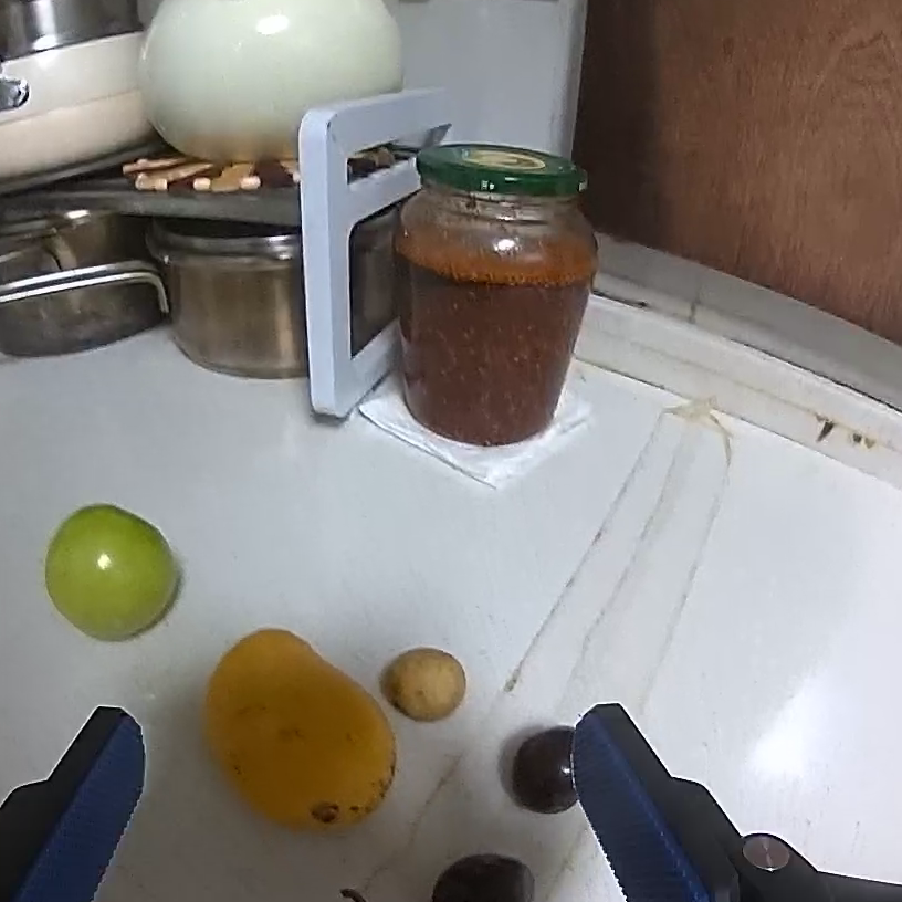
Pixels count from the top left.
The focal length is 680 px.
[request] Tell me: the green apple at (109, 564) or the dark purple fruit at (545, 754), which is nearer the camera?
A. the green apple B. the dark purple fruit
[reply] B. the dark purple fruit
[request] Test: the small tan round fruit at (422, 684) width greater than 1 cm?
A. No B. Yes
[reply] B. Yes
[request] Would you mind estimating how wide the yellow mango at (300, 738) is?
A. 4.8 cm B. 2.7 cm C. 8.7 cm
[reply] A. 4.8 cm
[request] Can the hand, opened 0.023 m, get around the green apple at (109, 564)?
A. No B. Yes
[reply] A. No
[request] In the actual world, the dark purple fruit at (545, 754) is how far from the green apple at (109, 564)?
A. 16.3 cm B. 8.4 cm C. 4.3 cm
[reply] A. 16.3 cm
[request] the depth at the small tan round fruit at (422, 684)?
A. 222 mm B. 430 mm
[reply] A. 222 mm
